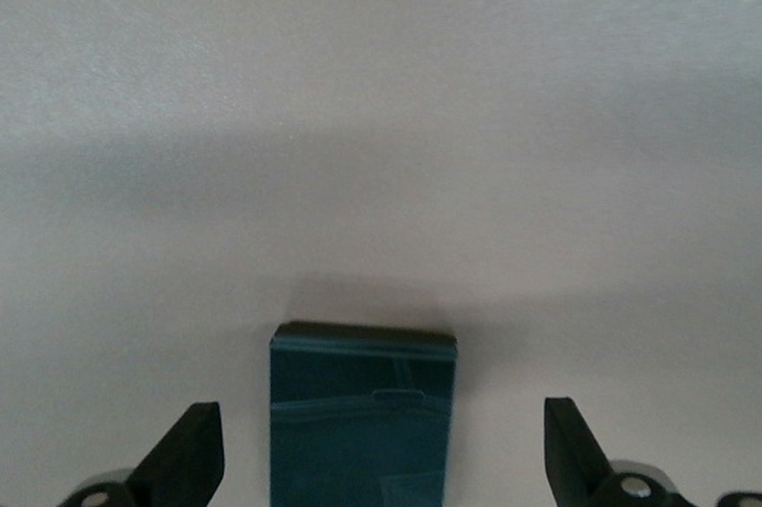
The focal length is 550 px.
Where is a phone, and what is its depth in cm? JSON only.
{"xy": [363, 428], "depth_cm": 21.0}
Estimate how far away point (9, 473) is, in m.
0.239
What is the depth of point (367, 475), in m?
0.215
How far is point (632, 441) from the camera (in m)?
0.226
